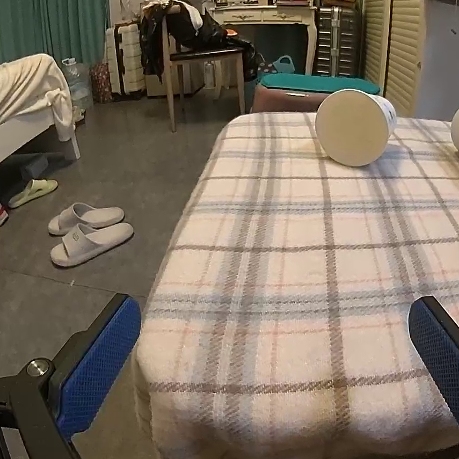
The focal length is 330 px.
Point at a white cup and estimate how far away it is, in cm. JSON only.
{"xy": [356, 123], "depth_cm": 28.4}
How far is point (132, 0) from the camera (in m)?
2.326
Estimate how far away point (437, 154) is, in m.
0.330
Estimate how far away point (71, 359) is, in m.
0.067
